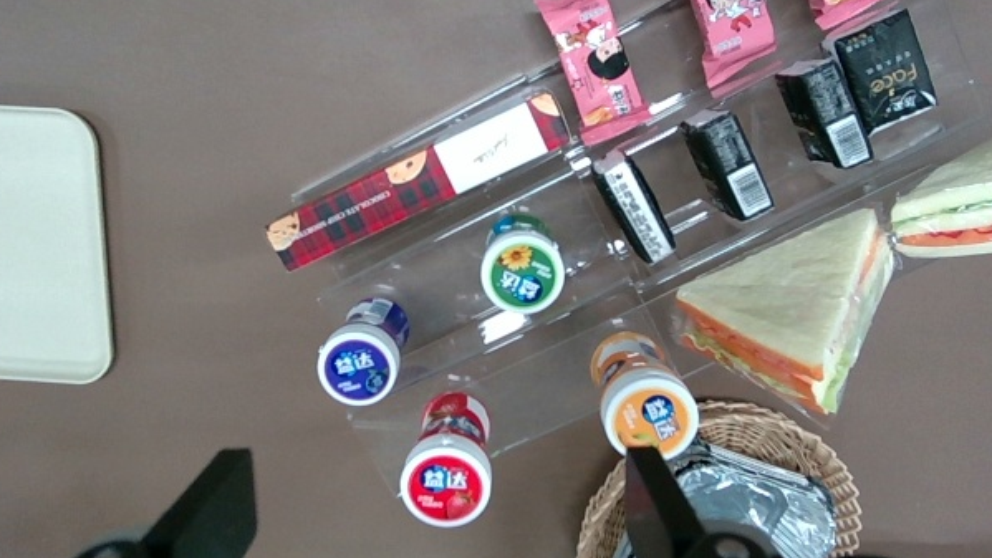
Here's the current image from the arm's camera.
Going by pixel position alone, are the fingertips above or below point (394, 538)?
above

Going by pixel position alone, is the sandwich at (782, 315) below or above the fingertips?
above

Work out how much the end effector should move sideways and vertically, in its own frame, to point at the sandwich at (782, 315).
17.9 centimetres right, 2.0 centimetres down

